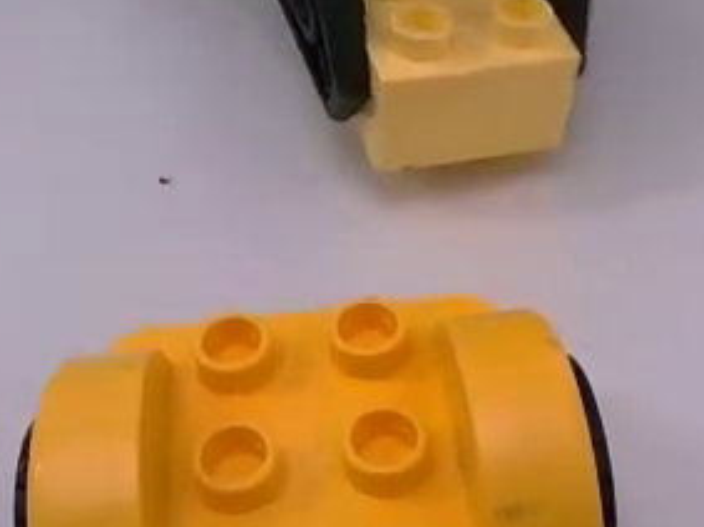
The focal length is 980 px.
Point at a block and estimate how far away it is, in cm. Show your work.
Location: (476, 65)
Opposite edges: (371, 63), (569, 37)
Size in pixels = √((569 − 371)² + (63 − 37)²) = 200 px
Real size ≈ 3.2 cm
Depth = focal length × real size ÷ size in pixels = 980 × 3.2 ÷ 200 = 15.7 cm
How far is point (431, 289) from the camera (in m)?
0.15
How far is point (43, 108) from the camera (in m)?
0.20
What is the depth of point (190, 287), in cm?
15.9
